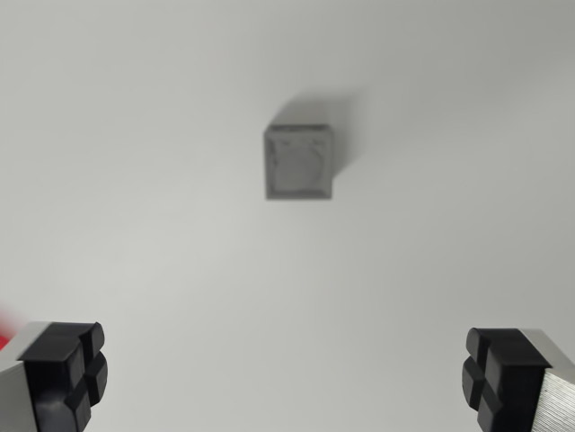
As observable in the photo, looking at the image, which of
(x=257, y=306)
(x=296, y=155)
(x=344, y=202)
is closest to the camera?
(x=296, y=155)

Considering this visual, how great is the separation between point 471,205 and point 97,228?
34.5cm

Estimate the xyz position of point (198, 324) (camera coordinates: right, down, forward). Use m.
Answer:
(-0.096, 0.106, 0.452)

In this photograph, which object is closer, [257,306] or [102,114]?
[102,114]

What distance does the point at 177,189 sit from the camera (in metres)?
0.415

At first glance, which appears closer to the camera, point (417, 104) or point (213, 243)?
point (417, 104)

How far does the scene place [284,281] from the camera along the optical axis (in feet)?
1.436

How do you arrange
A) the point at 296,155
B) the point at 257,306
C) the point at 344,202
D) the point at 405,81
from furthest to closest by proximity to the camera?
the point at 257,306, the point at 344,202, the point at 405,81, the point at 296,155

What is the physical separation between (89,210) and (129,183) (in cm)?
4.7

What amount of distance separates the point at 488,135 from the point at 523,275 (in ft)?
0.456

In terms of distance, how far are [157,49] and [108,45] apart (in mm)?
41

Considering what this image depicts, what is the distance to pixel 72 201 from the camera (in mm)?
420

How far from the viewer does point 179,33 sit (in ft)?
1.245

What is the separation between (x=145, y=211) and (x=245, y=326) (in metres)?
0.147

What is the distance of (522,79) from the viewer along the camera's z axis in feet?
1.260

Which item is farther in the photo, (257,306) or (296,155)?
(257,306)

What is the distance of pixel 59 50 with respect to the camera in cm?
38.5

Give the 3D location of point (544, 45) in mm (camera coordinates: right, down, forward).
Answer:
(206, -141, 377)

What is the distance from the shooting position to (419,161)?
15.92 inches

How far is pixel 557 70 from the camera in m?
0.382

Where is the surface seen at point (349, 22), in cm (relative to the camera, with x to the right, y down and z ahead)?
(4.5, -15.9, 37.5)

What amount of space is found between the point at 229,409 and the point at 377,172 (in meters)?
0.290

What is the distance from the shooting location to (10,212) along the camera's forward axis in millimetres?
424
